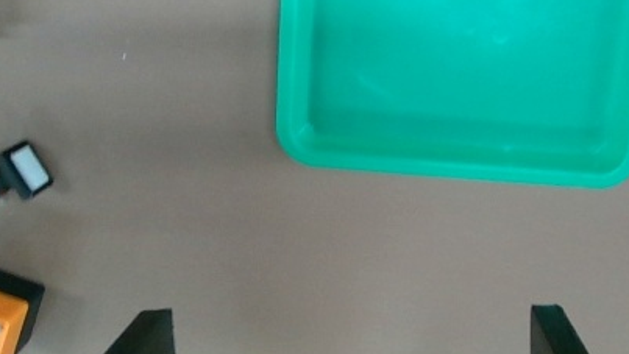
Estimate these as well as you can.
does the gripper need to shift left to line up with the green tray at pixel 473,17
No.
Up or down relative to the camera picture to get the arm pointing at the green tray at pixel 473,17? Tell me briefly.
That's a move up.
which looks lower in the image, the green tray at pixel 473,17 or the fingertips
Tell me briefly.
In the image, the fingertips appear lower than the green tray at pixel 473,17.
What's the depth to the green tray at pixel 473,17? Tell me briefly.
Its depth is about 54.2 cm.
